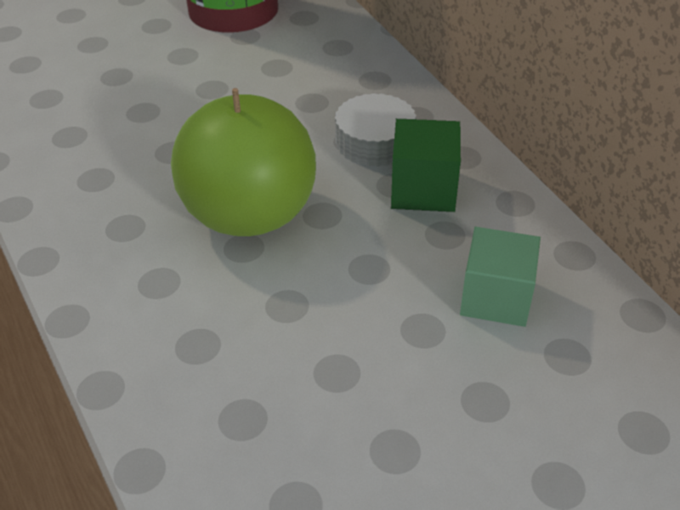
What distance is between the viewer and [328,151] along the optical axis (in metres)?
0.408

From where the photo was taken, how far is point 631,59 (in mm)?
308

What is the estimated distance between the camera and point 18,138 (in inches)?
16.51

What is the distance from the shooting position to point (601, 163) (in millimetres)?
344

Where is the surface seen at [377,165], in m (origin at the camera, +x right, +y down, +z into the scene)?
(0.018, -0.043, 0.399)

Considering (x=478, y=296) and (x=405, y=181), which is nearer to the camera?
(x=478, y=296)

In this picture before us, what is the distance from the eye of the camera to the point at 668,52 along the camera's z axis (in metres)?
0.290

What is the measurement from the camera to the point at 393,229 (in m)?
0.368

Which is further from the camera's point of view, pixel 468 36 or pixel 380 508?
pixel 468 36

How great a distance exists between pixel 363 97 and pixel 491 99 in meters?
0.063

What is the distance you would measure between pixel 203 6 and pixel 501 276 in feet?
0.876

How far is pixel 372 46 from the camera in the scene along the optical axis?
47.6 cm

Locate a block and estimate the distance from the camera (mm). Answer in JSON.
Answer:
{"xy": [500, 276], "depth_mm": 311}

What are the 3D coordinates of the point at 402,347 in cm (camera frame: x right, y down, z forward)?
(2.4, 3.6, 32.1)

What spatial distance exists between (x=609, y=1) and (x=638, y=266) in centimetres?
10.8

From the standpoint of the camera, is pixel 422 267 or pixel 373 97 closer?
pixel 422 267

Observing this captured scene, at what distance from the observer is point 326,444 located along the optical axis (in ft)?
0.955

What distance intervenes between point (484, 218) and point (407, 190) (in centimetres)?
3.7
